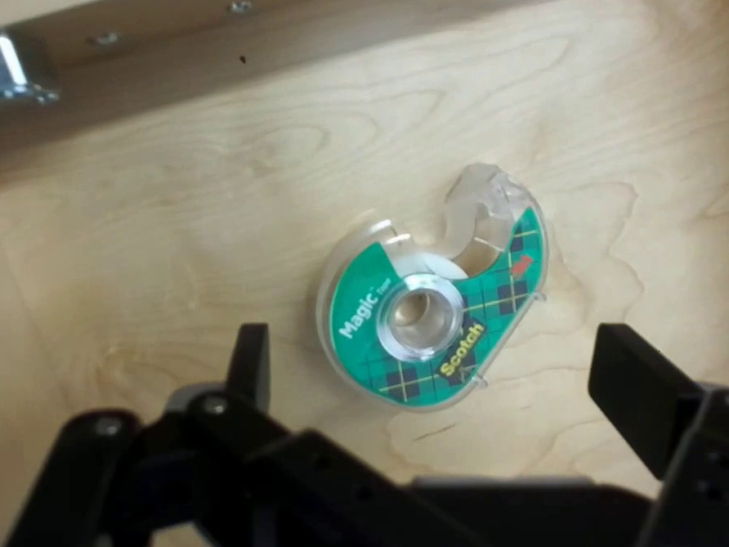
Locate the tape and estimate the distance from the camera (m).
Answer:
(422, 338), 0.229 m

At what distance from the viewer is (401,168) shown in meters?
0.238

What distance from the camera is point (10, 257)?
0.212 metres

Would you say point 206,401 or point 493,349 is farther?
point 493,349

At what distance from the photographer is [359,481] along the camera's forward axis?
3.44 inches

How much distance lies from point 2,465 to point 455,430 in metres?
0.179

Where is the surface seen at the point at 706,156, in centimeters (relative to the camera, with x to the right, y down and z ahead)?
(14.4, -4.9, 26.7)

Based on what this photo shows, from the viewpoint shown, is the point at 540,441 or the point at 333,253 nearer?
the point at 333,253

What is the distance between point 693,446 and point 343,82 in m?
0.171

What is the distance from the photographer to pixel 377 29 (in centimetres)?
22.4

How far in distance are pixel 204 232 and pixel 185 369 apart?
5.7 centimetres

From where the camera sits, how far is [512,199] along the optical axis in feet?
0.755

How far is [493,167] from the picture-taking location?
23.8cm

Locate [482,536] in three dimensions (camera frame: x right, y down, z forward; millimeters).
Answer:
(16, 37, 84)

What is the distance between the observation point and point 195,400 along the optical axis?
0.114 metres

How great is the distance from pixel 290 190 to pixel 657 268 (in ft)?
0.542

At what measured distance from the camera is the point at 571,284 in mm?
266

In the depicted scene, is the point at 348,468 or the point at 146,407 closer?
the point at 348,468

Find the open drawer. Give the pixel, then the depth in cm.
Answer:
(156,252), 22.3 cm
